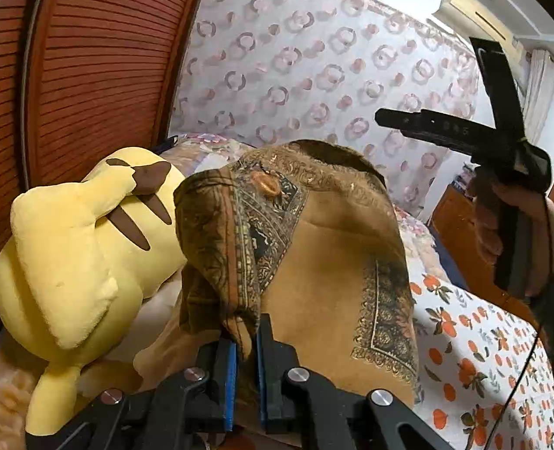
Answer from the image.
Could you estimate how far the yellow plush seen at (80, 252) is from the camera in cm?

about 22.9 centimeters

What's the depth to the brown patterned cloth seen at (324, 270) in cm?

about 15.7 centimeters

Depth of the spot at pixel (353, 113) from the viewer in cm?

about 181.2 centimeters

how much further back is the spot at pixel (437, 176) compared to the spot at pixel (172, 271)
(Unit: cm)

about 155.1 centimeters

